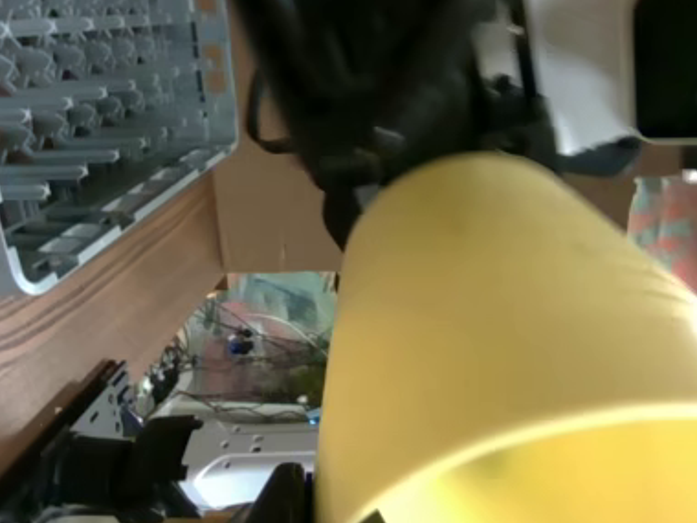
Point [94, 413] is less than 80 centimetres from camera, true?
Answer: yes
Need the closer of point [121, 492] and point [604, 356] to the camera. Reply in plain English.
Answer: Point [604, 356] is in front.
Range to point [345, 490] in cm? No need to be exact. Reply in plain English.
Answer: About 7 centimetres.
What's the depth of point [270, 360] in this frame in cm? No need to be exact. Reply in plain English.
Answer: 296 centimetres from the camera.
Give the depth of point [369, 450] relative to the camera. (Unit: cm) No need to be exact. Reply in plain English.
Answer: The camera is 7 centimetres from point [369, 450].
Work out how far point [345, 490] is from point [589, 446]. (Unit: cm) No need to be exact. Reply in plain English.
Answer: About 7 centimetres, straight-line.
At what distance from the camera does point [589, 446] appear in cm? No need to be exact. Reply in plain English.
Answer: Estimated at 12 centimetres.
Let me check the distance from point [94, 413] to point [121, 492]. (Unit: cm) No need to be exact. Reply in plain English.
Answer: About 12 centimetres.
